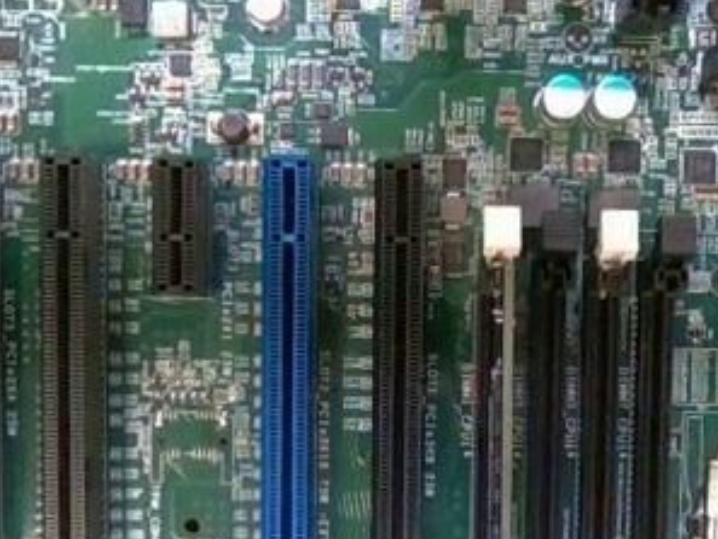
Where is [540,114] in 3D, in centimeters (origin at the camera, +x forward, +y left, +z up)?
(18.3, -3.5, 2.9)

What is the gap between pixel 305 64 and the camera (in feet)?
0.615

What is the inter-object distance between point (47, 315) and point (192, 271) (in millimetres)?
27

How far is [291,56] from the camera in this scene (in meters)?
0.188

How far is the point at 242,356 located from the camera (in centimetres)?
18.5

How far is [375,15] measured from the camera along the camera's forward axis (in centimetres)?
18.8

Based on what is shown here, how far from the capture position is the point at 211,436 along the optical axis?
184mm

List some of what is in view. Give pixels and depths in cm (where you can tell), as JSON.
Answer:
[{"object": "ram", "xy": [508, 520]}, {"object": "motherboard", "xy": [211, 501], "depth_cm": 18.3}]

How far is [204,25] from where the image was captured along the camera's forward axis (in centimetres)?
18.9

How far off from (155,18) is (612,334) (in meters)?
0.105

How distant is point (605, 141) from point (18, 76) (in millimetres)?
112

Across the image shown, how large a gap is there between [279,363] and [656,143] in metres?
0.083

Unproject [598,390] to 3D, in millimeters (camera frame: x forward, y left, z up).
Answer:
(177, -46, -23)

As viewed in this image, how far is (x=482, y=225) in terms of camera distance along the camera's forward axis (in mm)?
184

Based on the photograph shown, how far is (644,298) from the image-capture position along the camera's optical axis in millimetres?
176
